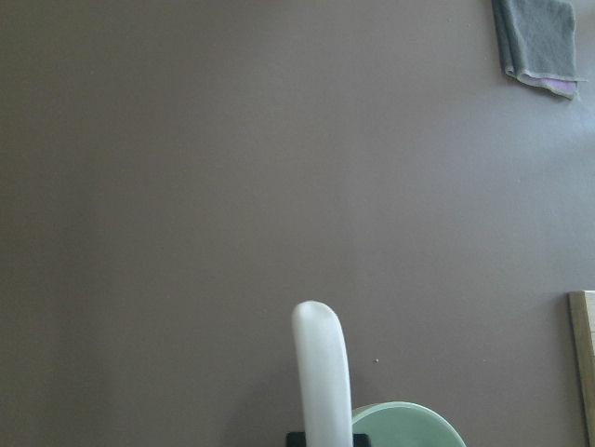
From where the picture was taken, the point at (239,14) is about 34.9 cm away.
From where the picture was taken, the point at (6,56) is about 27.1 cm away.
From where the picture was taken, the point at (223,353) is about 28.7 cm away.
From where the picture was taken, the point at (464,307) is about 38.0 cm away.
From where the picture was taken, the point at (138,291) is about 27.4 cm away.
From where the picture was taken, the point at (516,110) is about 46.9 cm away.
